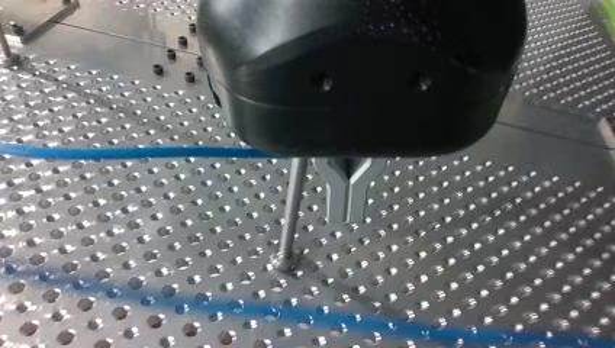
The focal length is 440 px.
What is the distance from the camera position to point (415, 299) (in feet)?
0.905

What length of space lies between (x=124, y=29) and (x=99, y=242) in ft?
0.910

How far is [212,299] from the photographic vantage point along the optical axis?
0.257 metres

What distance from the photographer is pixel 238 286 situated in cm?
26.6

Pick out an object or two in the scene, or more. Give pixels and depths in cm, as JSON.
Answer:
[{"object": "thin post", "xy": [287, 218], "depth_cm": 25.0}]

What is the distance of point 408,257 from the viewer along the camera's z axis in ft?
0.983

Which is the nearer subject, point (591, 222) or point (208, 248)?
point (208, 248)

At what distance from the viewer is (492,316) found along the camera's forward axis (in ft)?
0.903

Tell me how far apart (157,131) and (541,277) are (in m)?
0.306

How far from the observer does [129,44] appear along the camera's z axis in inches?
17.36

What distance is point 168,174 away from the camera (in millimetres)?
323

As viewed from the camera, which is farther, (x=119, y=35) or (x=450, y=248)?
(x=119, y=35)

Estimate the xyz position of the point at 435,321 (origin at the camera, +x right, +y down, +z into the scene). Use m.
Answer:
(0.074, 0.080, 0.266)

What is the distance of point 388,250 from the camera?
30.1cm

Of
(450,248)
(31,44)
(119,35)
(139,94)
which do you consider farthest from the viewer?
(119,35)

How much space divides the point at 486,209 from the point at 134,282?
0.258 m

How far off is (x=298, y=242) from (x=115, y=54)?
276 mm

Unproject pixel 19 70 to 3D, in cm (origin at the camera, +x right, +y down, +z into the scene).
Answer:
(-25.6, -10.3, 38.5)
